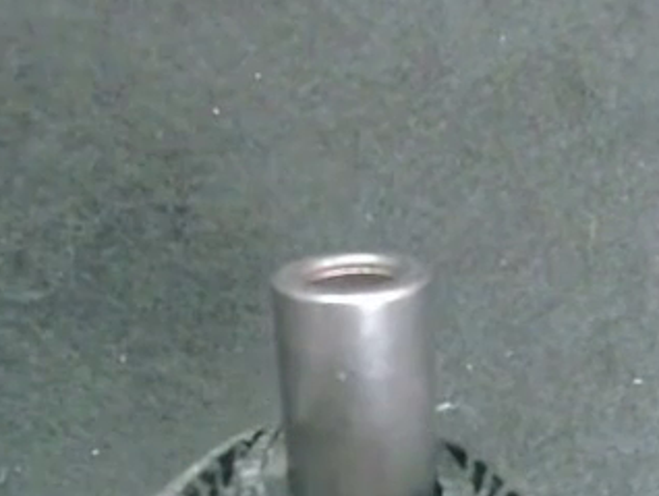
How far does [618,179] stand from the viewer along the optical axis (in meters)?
0.184

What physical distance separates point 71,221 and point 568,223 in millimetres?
100

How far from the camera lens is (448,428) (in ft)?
0.603

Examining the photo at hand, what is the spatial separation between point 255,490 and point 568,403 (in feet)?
0.288

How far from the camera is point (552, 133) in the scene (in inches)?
7.33

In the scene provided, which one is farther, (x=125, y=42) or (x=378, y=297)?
(x=125, y=42)

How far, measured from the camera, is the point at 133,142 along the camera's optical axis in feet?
0.637

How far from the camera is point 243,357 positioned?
0.189 meters

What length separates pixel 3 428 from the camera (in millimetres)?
192

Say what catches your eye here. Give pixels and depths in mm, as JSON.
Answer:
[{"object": "dark steel sleeve", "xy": [351, 389], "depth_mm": 111}]

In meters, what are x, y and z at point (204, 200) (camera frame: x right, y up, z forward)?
(-0.025, 0.010, 0.192)

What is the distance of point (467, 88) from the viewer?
0.618 feet

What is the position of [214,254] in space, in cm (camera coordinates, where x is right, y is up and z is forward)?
(-2.3, -0.1, 19.1)

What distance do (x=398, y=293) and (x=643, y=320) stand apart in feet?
0.293

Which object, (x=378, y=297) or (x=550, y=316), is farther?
(x=550, y=316)

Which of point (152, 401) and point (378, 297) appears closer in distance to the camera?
point (378, 297)

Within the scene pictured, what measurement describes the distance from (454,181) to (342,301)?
0.083m

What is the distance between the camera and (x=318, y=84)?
19.1cm
